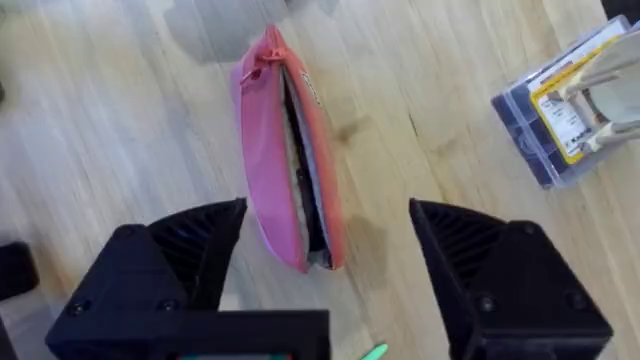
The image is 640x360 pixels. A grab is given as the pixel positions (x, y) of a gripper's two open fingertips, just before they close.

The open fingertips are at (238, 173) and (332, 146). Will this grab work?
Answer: Yes

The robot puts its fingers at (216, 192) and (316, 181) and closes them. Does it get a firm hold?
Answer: No

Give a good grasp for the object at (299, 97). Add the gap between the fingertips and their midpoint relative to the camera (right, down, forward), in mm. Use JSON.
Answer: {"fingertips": [[237, 163], [333, 145]], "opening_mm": 90, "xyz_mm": [-35, -19, 336]}

